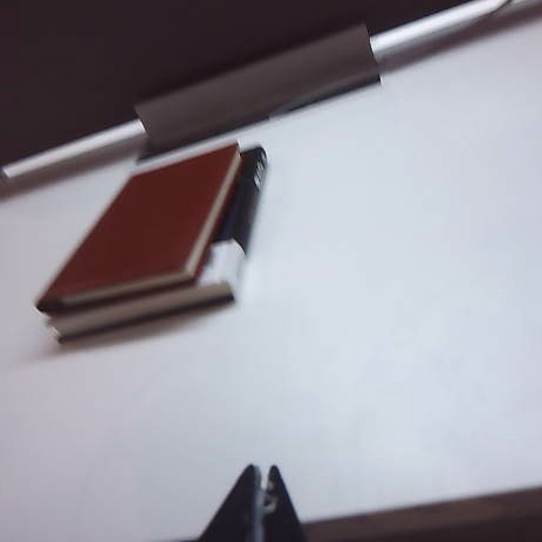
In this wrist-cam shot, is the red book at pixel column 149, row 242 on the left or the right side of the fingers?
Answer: left
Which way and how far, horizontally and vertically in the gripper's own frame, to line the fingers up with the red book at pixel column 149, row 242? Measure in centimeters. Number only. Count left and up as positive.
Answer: 13.9, -15.4
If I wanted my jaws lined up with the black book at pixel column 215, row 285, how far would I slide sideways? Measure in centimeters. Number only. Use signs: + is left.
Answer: 7.2
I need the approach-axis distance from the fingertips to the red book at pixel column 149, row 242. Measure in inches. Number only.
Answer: 13.7
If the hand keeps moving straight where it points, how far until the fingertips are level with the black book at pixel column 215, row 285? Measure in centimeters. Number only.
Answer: 29.4
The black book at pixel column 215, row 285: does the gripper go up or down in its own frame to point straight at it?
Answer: down
